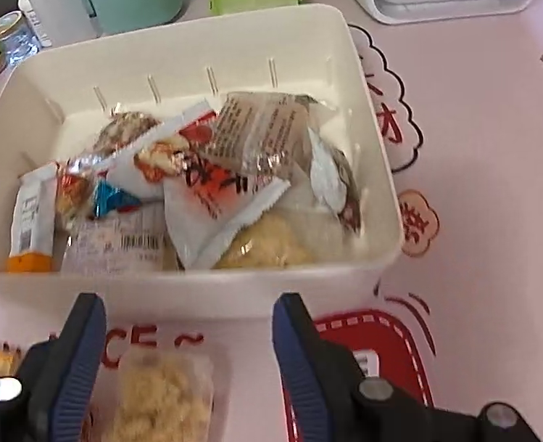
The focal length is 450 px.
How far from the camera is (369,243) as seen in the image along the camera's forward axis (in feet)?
1.013

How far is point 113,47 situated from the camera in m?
0.370

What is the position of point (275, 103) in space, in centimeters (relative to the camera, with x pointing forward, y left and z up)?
(35.3, -0.4, 9.5)

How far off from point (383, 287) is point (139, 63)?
11.55 inches

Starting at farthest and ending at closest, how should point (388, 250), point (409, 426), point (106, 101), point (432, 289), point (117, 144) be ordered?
point (106, 101)
point (117, 144)
point (432, 289)
point (388, 250)
point (409, 426)

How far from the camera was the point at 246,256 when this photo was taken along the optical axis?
0.294 m

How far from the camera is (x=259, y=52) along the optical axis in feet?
1.270

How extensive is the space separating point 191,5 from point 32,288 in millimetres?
432

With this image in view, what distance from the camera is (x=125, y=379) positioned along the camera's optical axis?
27.2 centimetres

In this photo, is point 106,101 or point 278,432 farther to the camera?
point 106,101

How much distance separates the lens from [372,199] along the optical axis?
293 mm

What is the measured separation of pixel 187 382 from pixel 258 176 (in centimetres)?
14.4

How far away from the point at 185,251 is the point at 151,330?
75 mm

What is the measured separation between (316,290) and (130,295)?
0.365ft

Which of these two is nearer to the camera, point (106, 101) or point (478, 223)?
point (478, 223)

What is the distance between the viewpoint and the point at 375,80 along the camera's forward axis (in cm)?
41.8

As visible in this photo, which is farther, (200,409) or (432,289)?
(432,289)

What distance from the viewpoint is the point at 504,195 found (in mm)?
338

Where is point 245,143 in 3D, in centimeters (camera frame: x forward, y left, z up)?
(32.7, 1.9, 5.8)

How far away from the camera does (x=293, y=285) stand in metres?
0.245

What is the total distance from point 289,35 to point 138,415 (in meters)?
0.326

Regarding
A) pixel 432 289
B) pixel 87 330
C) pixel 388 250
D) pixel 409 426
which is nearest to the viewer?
pixel 409 426

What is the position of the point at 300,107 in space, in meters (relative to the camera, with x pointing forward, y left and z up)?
(0.350, -0.025, 0.091)
